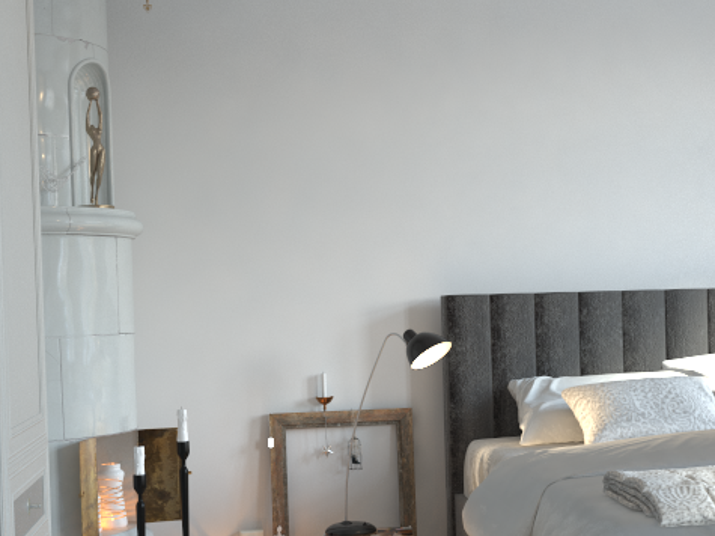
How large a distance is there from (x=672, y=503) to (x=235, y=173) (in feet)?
8.28

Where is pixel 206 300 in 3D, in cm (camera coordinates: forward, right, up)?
(495, -55, -12)

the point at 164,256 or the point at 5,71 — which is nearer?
the point at 5,71

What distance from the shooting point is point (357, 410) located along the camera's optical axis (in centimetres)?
495

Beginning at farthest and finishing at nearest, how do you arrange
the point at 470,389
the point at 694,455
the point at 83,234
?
the point at 470,389 → the point at 83,234 → the point at 694,455

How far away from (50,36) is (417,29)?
1.42 metres

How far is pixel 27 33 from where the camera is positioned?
2.58m

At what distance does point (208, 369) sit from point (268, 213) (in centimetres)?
62

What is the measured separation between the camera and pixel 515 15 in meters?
5.09

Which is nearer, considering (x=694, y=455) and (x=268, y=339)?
(x=694, y=455)

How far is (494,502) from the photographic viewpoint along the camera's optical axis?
3815 mm

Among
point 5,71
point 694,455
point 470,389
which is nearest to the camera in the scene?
point 5,71

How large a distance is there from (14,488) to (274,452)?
2.73m

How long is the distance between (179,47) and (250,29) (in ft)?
0.87

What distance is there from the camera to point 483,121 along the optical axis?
506 cm

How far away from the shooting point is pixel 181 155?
4955 millimetres

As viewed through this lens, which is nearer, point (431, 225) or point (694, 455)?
point (694, 455)

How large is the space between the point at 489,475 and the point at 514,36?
185 cm

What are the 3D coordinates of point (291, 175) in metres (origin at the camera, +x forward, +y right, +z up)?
(4.99, -0.24, 0.34)

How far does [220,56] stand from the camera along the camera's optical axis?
16.3 feet

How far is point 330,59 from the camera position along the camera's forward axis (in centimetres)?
501

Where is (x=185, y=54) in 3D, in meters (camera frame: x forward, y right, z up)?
(4.96, -0.62, 0.77)

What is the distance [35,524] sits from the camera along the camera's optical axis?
95.6 inches
